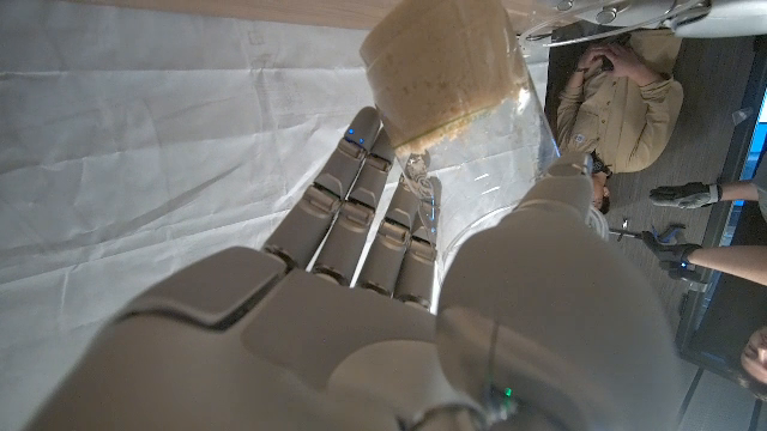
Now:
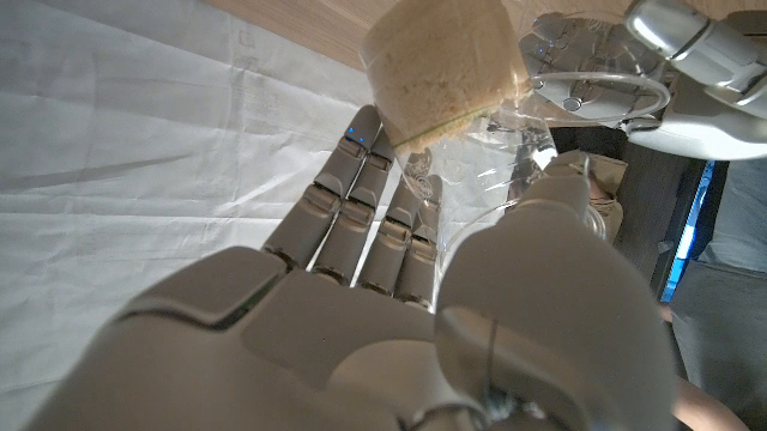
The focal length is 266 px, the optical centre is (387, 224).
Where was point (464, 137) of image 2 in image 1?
moved
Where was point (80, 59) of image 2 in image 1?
[136, 108]
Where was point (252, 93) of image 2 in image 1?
[274, 90]
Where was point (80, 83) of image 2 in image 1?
[143, 129]
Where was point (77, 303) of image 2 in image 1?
hidden
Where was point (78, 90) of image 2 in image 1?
[143, 136]
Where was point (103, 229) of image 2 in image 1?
[197, 245]
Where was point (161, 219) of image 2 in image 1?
[235, 226]
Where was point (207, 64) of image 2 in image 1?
[230, 75]
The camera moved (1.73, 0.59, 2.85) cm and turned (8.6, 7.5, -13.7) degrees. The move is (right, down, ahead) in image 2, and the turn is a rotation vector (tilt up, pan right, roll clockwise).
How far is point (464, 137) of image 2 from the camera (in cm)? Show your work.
Match in image 1: it moved, so can't triangulate
Depth by eye ≈ 9.7 cm
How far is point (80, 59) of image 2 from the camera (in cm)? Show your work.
Match in image 1: (136, 108)
Lens distortion: small, but non-square pixels can throw off triangulation
Depth by eye ≈ 35.8 cm
